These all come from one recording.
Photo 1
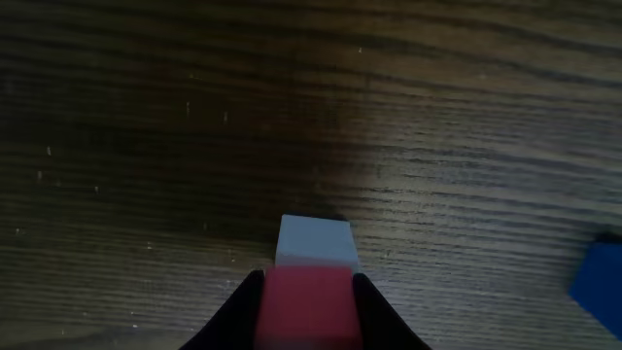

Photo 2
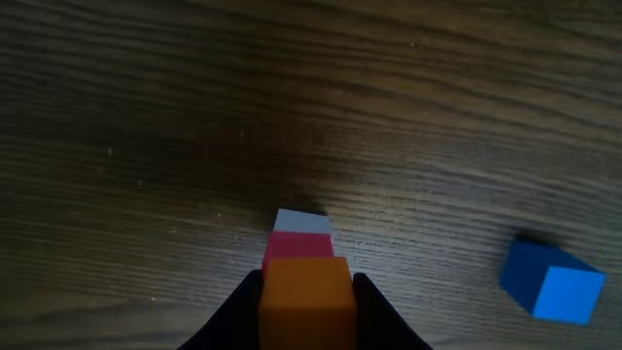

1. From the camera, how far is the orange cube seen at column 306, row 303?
3.3 inches.
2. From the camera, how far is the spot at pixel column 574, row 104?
5.8 inches.
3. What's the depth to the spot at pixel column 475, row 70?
5.7 inches.
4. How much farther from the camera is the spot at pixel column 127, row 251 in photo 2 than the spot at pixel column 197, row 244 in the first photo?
1.5 inches.
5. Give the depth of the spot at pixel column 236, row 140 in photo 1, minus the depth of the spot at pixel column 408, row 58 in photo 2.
-1.3 inches.
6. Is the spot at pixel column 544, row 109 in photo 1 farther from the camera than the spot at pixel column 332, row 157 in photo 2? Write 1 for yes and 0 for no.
0
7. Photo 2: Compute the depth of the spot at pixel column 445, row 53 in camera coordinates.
5.6 inches.
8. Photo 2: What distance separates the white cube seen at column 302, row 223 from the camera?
5.7 inches.
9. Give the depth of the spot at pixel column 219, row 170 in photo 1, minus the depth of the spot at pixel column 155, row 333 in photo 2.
-2.3 inches.
